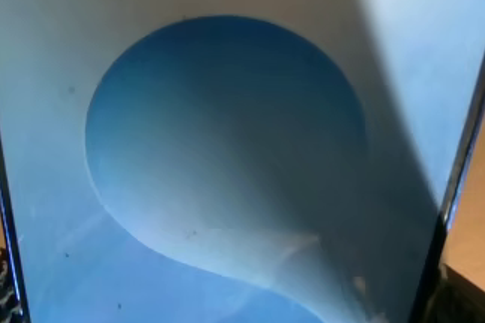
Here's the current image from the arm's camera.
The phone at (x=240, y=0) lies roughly 5.6 cm from the fingertips.
